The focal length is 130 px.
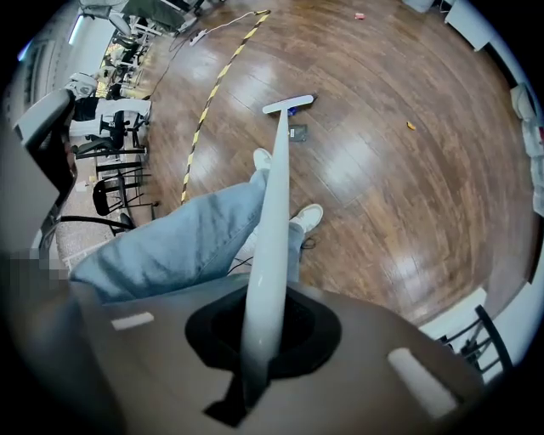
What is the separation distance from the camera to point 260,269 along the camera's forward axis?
8.6 centimetres

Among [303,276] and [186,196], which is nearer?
[303,276]

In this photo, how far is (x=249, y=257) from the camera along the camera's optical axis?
0.89 m

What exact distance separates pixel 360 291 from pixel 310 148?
84.9 centimetres

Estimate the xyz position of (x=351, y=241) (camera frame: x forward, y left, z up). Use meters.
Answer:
(0.566, -0.408, -0.138)

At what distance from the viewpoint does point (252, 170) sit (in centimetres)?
69.3

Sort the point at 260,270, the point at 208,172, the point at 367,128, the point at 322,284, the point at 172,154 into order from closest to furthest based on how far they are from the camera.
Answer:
the point at 260,270 → the point at 367,128 → the point at 322,284 → the point at 208,172 → the point at 172,154

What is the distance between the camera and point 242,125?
25.12 inches

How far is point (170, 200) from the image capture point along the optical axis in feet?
3.92

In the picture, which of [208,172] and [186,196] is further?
[186,196]

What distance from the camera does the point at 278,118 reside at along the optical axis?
552 millimetres

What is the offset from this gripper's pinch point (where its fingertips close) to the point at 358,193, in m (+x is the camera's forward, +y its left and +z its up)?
(0.393, -0.403, 0.146)

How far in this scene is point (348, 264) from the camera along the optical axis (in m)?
0.60

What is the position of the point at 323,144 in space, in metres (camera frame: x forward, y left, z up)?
(0.507, -0.242, 0.310)

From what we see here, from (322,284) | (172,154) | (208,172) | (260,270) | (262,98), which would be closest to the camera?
(260,270)

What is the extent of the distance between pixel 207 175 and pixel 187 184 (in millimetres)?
297

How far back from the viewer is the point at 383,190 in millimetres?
446

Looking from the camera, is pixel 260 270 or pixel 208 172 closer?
pixel 260 270

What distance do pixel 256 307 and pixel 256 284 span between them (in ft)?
0.05

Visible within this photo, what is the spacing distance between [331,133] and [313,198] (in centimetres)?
30.9

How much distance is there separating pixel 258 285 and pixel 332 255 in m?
0.67

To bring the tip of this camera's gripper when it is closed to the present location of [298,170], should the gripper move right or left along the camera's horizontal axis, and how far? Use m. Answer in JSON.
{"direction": "right", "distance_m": 0.148}

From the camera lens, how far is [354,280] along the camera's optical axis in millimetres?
601

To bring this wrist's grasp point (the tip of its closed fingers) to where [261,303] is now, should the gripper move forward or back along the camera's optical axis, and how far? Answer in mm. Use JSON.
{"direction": "back", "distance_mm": 34}

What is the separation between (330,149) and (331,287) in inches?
30.07

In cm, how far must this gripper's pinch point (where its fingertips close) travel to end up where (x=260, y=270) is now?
2.4

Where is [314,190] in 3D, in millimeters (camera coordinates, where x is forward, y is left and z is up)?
(582, -216, 111)
